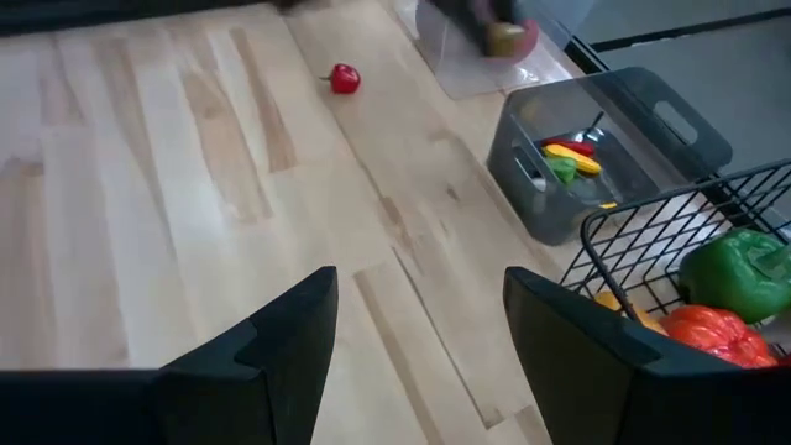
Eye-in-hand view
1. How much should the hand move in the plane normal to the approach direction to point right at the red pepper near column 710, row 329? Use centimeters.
To line the gripper up with the red pepper near column 710, row 329 in its own frame, it should move 22.7 centimeters right and 12.6 centimeters down.
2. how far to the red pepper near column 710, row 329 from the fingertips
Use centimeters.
My estimate: 30.3 centimeters.
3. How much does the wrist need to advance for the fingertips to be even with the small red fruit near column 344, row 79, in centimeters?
38.1 centimeters forward.
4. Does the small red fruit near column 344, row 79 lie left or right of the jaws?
It's left for the small red fruit near column 344, row 79.
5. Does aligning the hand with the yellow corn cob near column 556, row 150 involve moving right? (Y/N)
Y.
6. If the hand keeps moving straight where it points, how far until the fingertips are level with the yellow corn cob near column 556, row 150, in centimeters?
Roughly 33.6 centimeters ahead of the tips.
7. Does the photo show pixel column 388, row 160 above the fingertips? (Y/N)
Y.
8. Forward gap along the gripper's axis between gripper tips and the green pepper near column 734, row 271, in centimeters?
The green pepper near column 734, row 271: 18.7 centimeters.
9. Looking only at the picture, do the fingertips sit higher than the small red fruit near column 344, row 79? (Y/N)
N.
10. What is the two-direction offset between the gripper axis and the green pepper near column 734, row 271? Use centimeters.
The gripper should go 26.1 centimeters right and 9.4 centimeters down.
